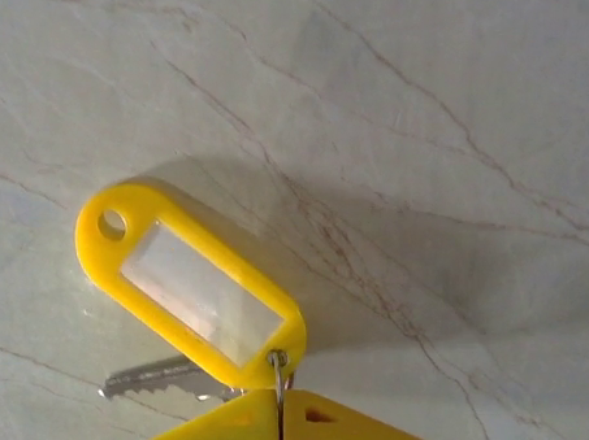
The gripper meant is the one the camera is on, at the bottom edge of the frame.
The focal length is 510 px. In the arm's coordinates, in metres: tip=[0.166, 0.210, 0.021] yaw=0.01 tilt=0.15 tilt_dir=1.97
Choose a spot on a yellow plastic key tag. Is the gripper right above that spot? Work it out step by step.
Yellow plastic key tag: pixel (187, 286)
Going straight down, the gripper lands at: (283, 385)
Gap right in the picture ≈ -0.019 m
Gap up in the picture ≈ 0.021 m
Picture right, in the arm's axes = (cos(yaw), sin(yaw)) = (cos(0.01), sin(0.01)) = (1.000, 0.010)
Picture up, in the arm's axes = (-sin(yaw), cos(yaw)) = (-0.010, 1.000)
Move = gap right · picture right + gap up · picture up = -0.019 · (1.000, 0.010) + 0.021 · (-0.010, 1.000) = (-0.019, 0.021) m
New position = tip + move = (0.166, 0.210) + (-0.019, 0.021) = (0.147, 0.231) m
Length of the move = √((-0.019)² + 0.021²) = 0.028 m
Lined up (within 0.02 m)? 0.028 ≥ 0.02, so no
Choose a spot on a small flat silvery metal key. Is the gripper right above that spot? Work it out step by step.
Small flat silvery metal key: pixel (159, 379)
Going straight down, the gripper lands at: (283, 385)
Gap right in the picture ≈ -0.026 m
Gap up in the picture ≈ -0.002 m
Picture right, in the arm's axes = (cos(yaw), sin(yaw)) = (cos(0.01), sin(0.01)) = (1.000, 0.010)
Picture up, in the arm's axes = (-sin(yaw), cos(yaw)) = (-0.010, 1.000)
Move = gap right · picture right + gap up · picture up = -0.026 · (1.000, 0.010) + (-0.002) · (-0.010, 1.000) = (-0.026, -0.002) m
New position = tip + move = (0.166, 0.210) + (-0.026, -0.002) = (0.140, 0.208) m
Length of the move = √((-0.026)² + (-0.002)²) = 0.026 m
Lined up (within 0.02 m)? 0.026 ≥ 0.02, so no
